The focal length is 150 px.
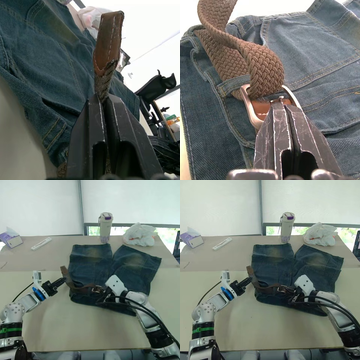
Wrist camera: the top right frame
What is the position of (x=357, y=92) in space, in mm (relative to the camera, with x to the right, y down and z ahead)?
(109, 3, 185)

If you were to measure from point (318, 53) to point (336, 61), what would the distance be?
0.030 metres

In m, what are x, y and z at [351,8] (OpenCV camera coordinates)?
(0.203, -0.203, 0.368)

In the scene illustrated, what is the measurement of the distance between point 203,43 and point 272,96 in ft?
0.295

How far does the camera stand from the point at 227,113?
139 mm

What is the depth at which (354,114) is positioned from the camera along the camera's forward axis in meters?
0.161

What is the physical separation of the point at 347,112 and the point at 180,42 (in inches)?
7.96

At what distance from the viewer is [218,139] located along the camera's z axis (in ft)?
0.416

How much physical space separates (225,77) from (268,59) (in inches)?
2.02

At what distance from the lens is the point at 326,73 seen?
0.679ft

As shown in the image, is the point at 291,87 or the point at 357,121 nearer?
the point at 357,121

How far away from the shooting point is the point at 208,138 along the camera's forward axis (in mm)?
126

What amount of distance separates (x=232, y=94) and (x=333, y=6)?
309 millimetres

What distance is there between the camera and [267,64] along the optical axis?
11.3 centimetres

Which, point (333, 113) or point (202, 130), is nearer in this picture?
point (202, 130)

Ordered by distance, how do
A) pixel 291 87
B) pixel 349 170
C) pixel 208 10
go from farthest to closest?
pixel 291 87 > pixel 208 10 > pixel 349 170

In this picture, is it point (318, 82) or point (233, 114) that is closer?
point (233, 114)

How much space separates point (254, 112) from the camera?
11.3 cm

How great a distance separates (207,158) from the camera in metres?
0.116

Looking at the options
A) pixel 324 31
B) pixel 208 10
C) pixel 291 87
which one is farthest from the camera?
pixel 324 31

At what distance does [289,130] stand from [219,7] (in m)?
0.141

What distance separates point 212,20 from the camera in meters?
0.145

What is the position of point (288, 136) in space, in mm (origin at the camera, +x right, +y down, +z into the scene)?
(8, 19, 63)
